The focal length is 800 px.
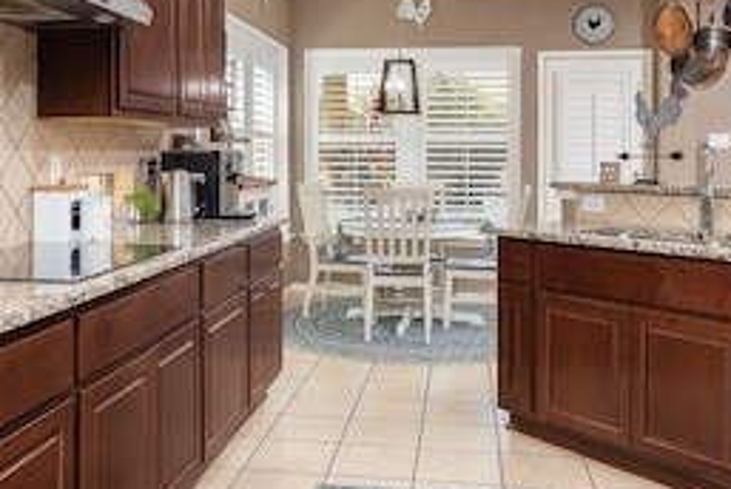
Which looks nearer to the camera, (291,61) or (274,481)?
(274,481)

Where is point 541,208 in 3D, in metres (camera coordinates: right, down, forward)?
(1.43, -0.32, 6.64)

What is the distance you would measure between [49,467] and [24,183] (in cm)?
138

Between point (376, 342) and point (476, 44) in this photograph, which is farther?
point (476, 44)

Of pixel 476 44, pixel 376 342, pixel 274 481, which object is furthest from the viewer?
pixel 476 44

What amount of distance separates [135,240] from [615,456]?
2.03 metres

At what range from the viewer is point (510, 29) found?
21.5 feet

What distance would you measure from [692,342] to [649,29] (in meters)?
4.27

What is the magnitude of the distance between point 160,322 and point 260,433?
4.30ft

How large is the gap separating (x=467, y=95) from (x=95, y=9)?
4668mm

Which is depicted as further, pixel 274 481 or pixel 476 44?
pixel 476 44

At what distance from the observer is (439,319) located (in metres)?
5.85

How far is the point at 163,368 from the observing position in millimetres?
2457

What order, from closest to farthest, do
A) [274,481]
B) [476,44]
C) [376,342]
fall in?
[274,481] → [376,342] → [476,44]

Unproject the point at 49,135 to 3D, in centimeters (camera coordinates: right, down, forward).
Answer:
(-122, -43, 301)

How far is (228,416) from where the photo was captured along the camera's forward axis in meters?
3.20

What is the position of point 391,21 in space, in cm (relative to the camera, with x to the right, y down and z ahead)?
(21, -191, 665)

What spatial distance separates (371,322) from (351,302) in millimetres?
1188

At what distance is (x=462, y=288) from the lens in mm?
6701

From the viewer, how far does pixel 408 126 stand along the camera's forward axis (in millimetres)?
6746

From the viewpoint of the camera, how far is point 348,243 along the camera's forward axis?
20.0 feet

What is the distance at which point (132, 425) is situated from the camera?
224 centimetres

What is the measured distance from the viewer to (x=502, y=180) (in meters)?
6.76
